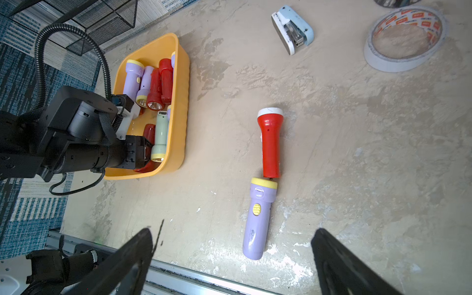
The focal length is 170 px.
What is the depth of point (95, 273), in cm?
6.4
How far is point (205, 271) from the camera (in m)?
0.328
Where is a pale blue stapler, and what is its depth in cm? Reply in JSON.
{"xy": [294, 30], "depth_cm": 33.7}
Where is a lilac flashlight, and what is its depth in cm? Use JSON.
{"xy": [263, 192], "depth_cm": 27.2}
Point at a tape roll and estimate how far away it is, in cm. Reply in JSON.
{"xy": [421, 16], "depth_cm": 25.5}
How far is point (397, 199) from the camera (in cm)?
23.3
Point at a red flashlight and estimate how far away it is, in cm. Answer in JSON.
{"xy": [269, 115], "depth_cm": 29.3}
